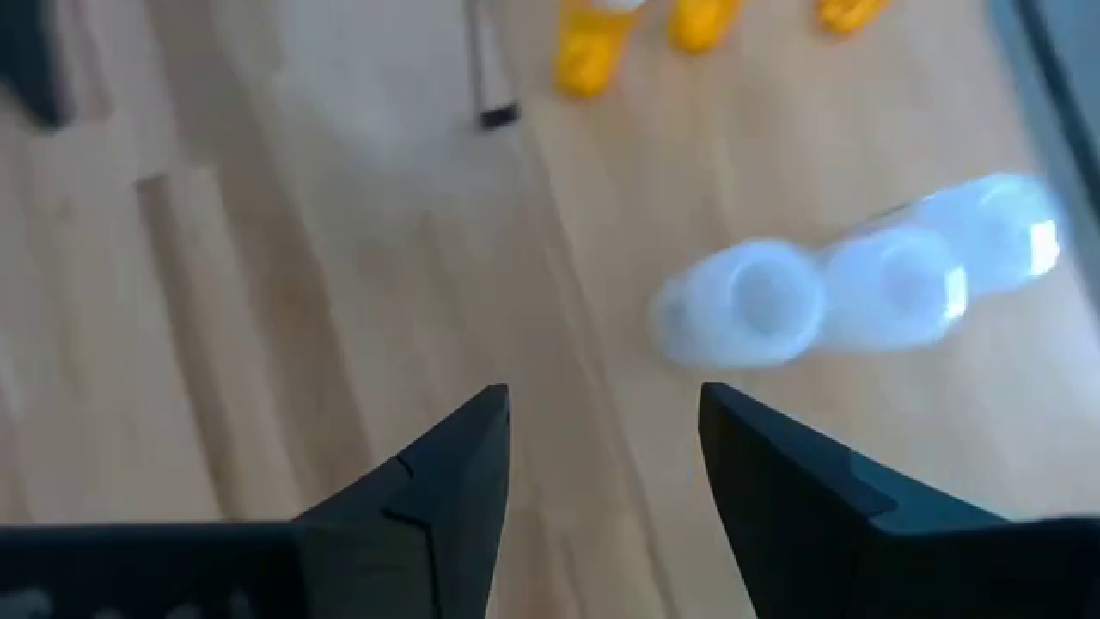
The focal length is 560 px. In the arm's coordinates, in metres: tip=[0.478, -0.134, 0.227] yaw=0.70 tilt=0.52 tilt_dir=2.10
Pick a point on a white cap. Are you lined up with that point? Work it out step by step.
White cap: at (994, 214)
Spot straight below the gripper: (540, 398)
Offset right in the picture ≈ 0.109 m
Offset up in the picture ≈ 0.051 m
Picture right, in the arm's axes = (cos(yaw), sin(yaw)) = (cos(0.70), sin(0.70)) = (0.765, 0.644)
Picture up, in the arm's axes = (-sin(yaw), cos(yaw)) = (-0.644, 0.765)
Move = offset right × picture right + offset up × picture up = 0.109 × (0.765, 0.644) + 0.051 × (-0.644, 0.765) = (0.051, 0.109) m
Goal = tip + move = (0.478, -0.134) + (0.051, 0.109) = (0.529, -0.025) m
Length of the move = √(0.051² + 0.109²) = 0.120 m
Lined up (within 0.02 m)? 0.120 ≥ 0.02, so no
